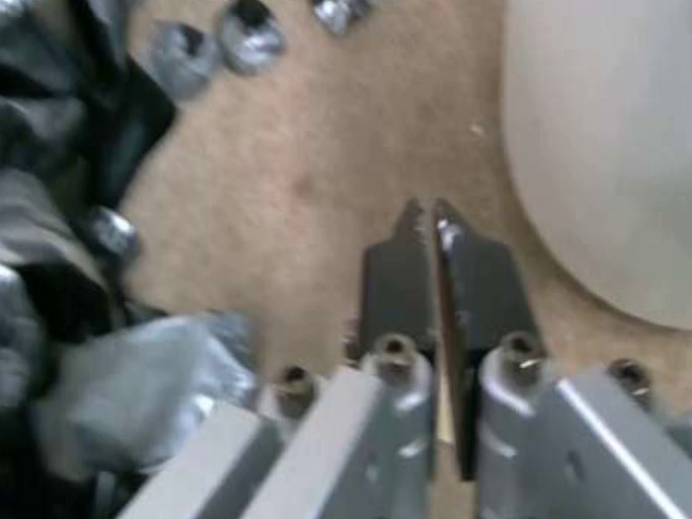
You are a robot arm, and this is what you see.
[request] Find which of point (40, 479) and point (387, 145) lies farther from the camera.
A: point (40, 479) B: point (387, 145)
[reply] B
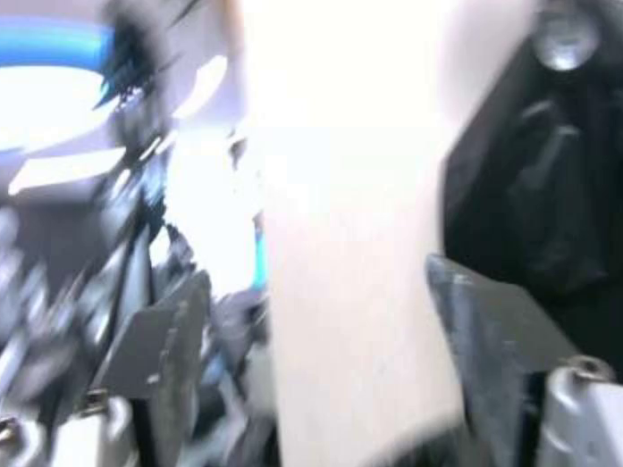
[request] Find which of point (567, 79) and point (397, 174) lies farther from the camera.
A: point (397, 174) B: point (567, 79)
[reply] A
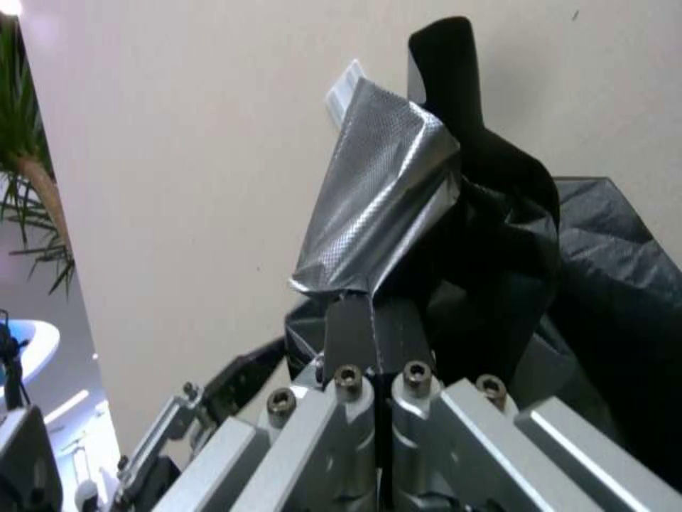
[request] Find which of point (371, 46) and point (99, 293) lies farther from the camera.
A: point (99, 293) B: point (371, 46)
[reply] A
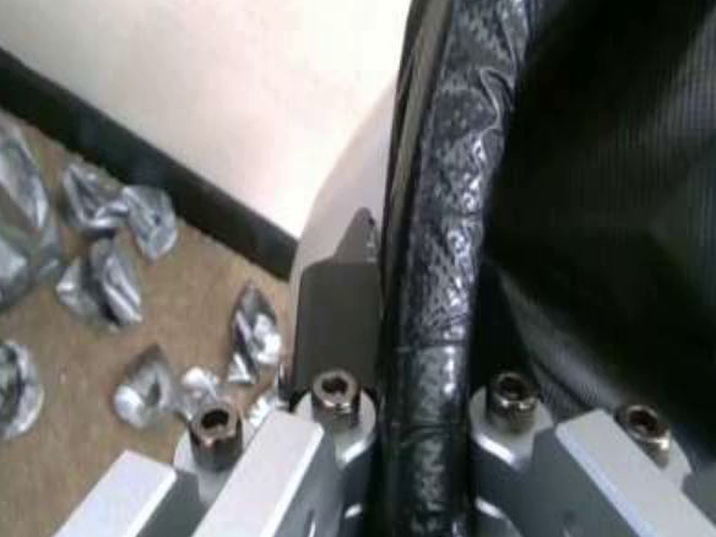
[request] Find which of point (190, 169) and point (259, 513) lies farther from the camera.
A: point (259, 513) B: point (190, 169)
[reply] B
